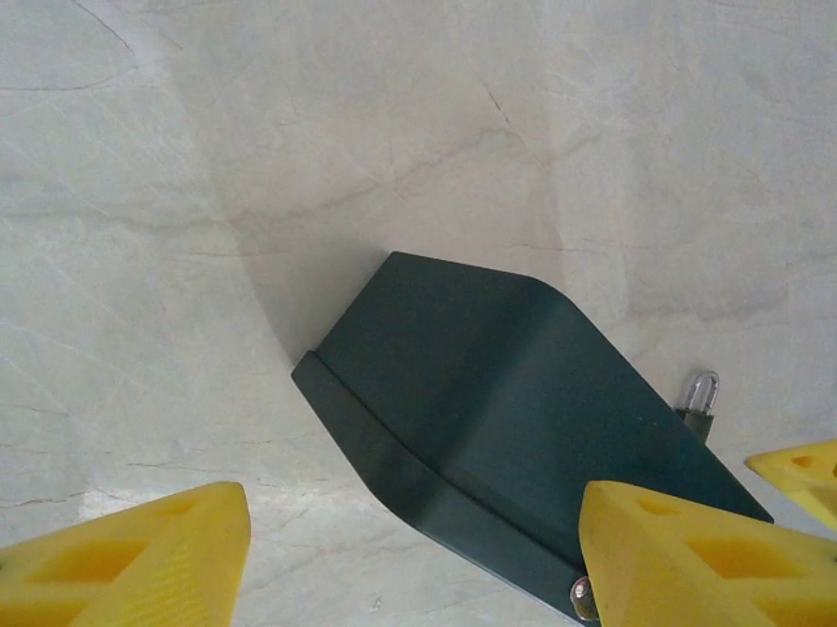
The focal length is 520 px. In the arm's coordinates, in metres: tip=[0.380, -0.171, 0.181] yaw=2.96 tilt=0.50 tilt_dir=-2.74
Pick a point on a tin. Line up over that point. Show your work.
Tin: pixel (484, 379)
Going straight down, the gripper lands at: (266, 334)
Error right in the picture ≈ 0.038 m
Error up in the picture ≈ 0.009 m (measured parallel to the ground, though from here the point appears below the landing spot)
Picture right, in the arm's axes = (cos(yaw), sin(yaw)) = (cos(2.96), sin(2.96)) = (-0.984, 0.181)
Picture up, in the arm's axes = (-sin(yaw), cos(yaw)) = (-0.181, -0.984)
Move = error right · picture right + error up · picture up = 0.038 · (-0.984, 0.181) + 0.009 · (-0.181, -0.984) = (-0.039, -0.002) m
Target = tip + move = (0.380, -0.171) + (-0.039, -0.002) = (0.341, -0.173) m
Distance to move = √((-0.039)² + (-0.002)²) = 0.039 m
Lined up already (within 0.02 m)? 0.039 ≥ 0.02, so no
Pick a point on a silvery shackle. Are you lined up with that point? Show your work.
Silvery shackle: pixel (702, 392)
Going straight down, the gripper lands at: (266, 334)
Error right in the picture ≈ 0.298 m
Error up in the picture ≈ -0.070 m
Picture right, in the arm's axes = (cos(yaw), sin(yaw)) = (cos(2.96), sin(2.96)) = (-0.984, 0.181)
Picture up, in the arm's axes = (-sin(yaw), cos(yaw)) = (-0.181, -0.984)
Move = error right · picture right + error up · picture up = 0.298 · (-0.984, 0.181) + (-0.070) · (-0.181, -0.984) = (-0.281, 0.123) m
Target = tip + move = (0.380, -0.171) + (-0.281, 0.123) = (0.099, -0.048) m
Distance to move = √((-0.281)² + 0.123²) = 0.307 m
Lined up (within 0.02 m)? 0.307 ≥ 0.02, so no
